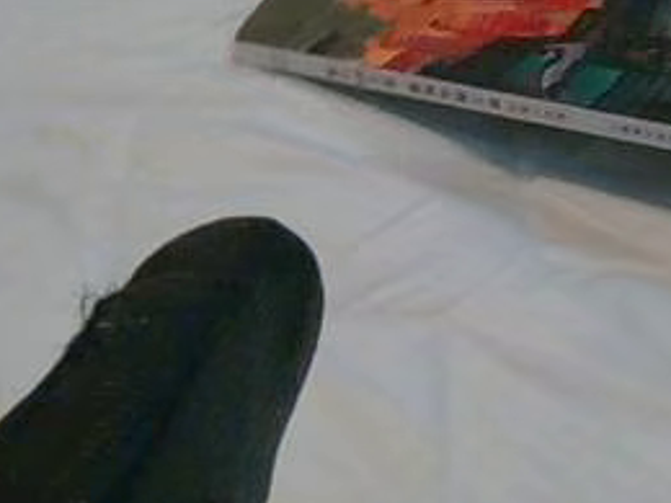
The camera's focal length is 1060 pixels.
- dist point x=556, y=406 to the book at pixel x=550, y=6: 14.4 centimeters
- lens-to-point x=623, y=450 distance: 26.2 centimeters
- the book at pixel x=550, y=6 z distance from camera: 34.4 centimeters
